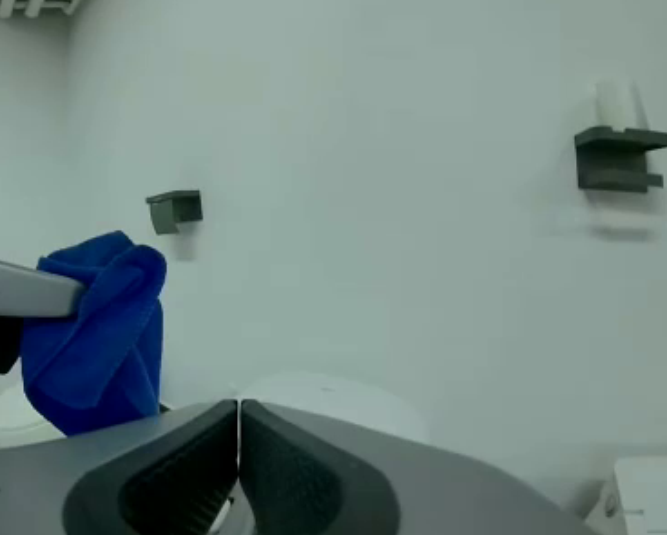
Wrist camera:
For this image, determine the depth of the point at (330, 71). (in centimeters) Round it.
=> around 56 centimeters
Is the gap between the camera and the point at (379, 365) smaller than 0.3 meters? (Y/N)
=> N
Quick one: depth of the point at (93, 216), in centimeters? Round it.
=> around 100 centimeters
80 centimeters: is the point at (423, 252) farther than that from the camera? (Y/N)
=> N
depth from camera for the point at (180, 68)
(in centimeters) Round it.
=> around 67 centimeters
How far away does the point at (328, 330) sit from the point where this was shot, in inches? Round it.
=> around 27 inches
